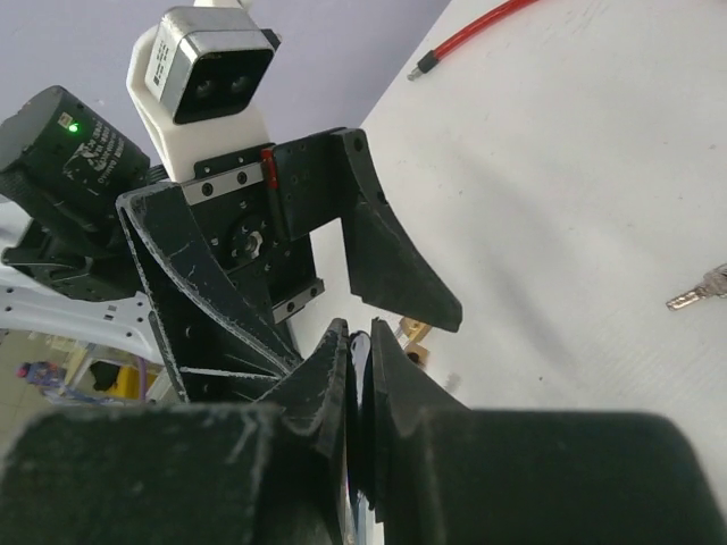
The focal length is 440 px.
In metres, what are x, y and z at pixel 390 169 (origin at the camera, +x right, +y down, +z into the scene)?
(0.032, -0.135, 0.563)

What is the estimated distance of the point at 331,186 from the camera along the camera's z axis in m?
0.250

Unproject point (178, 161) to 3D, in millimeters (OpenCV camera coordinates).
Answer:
(-82, -50, 195)

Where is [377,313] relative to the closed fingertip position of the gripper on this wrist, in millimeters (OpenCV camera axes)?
(15, 23, 321)

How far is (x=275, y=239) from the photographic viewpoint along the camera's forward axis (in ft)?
0.793

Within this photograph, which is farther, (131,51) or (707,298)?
(131,51)

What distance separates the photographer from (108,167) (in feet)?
0.723

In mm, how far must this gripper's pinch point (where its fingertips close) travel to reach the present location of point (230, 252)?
98

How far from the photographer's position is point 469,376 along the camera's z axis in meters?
0.355

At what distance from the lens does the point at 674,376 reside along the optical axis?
252 millimetres

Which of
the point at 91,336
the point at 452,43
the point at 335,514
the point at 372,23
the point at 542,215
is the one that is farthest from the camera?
the point at 372,23

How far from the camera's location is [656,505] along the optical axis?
0.098 feet

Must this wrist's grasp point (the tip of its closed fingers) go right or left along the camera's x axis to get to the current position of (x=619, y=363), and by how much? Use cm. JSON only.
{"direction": "right", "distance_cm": 16.2}

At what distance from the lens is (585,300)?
0.308 meters

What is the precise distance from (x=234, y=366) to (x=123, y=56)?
0.590m

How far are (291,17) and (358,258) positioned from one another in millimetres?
528

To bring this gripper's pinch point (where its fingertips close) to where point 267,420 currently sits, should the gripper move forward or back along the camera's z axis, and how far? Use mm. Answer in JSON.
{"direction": "back", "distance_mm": 115}

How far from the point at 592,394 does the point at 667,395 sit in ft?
0.137

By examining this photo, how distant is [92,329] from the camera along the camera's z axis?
446 millimetres

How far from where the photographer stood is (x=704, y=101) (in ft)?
0.981

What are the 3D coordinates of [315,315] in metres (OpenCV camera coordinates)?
(-0.063, 0.050, 0.562)

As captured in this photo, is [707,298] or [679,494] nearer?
[679,494]

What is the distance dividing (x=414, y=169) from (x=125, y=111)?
1.403 feet

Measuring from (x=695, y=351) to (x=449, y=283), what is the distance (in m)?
0.200

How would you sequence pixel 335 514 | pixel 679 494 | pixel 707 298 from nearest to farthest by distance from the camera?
1. pixel 679 494
2. pixel 335 514
3. pixel 707 298

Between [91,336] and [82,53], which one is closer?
[91,336]

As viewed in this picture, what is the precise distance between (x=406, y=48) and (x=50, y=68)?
0.504 m
